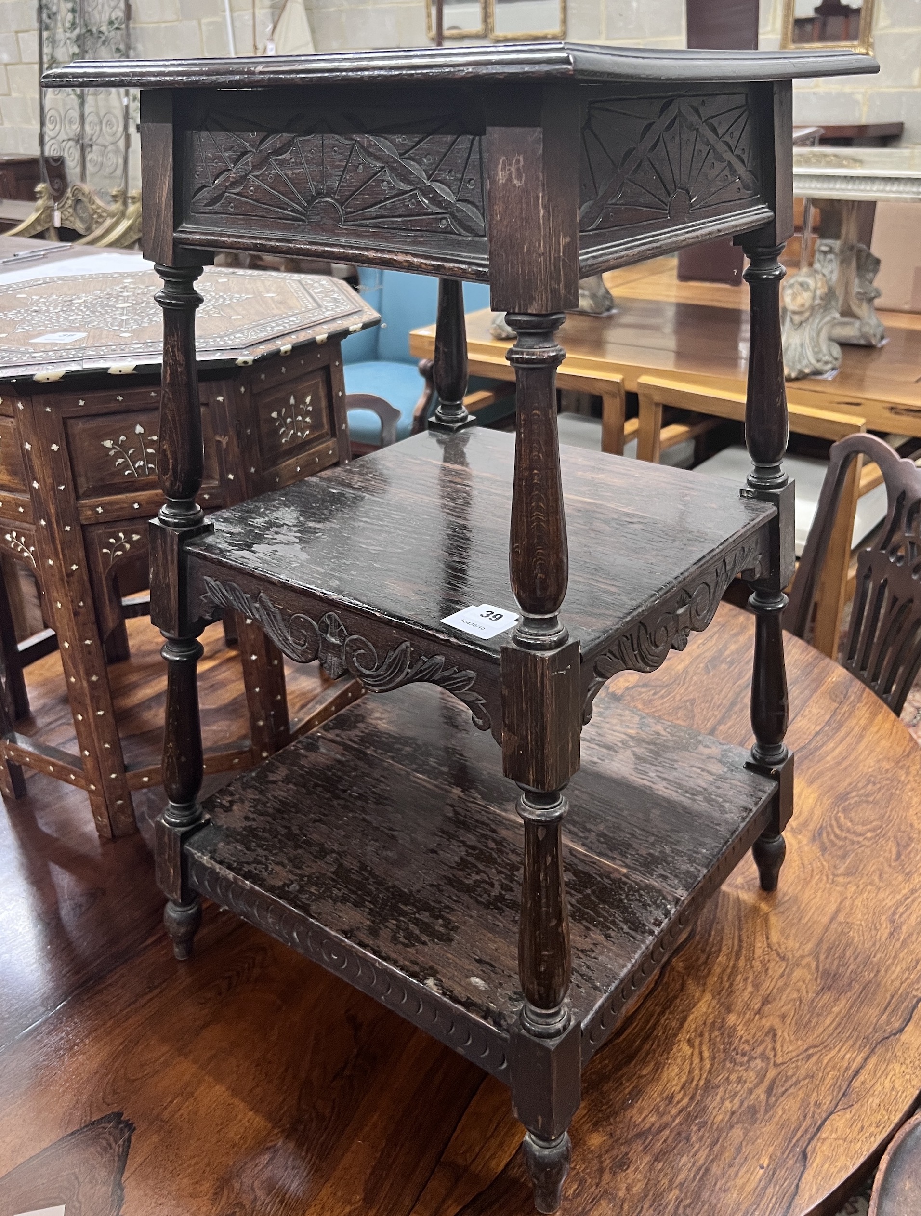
What's the camera's distance to the middle wooden shelf at (451, 560), in cm? about 126 centimetres
